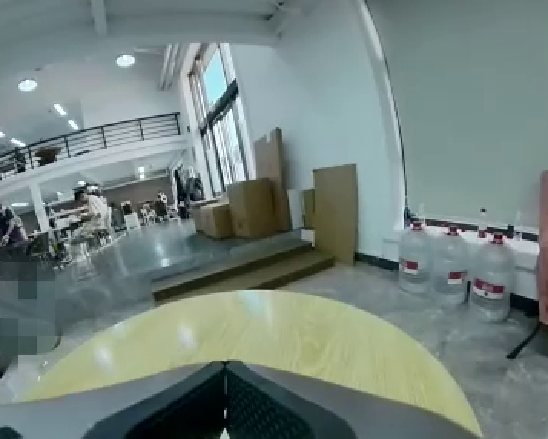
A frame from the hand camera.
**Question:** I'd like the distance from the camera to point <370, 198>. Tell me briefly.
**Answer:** Close to 2.05 metres.

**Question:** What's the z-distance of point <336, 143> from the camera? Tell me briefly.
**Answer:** I'd estimate 2.23 metres.

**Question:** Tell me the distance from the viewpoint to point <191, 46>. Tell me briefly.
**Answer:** Point <191, 46> sits about 4.54 metres away.

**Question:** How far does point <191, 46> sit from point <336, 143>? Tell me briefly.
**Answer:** Around 4.62 metres.

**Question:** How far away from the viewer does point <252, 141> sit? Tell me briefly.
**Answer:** Close to 3.50 metres.

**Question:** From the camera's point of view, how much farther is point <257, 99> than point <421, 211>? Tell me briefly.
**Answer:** Roughly 1.36 metres.

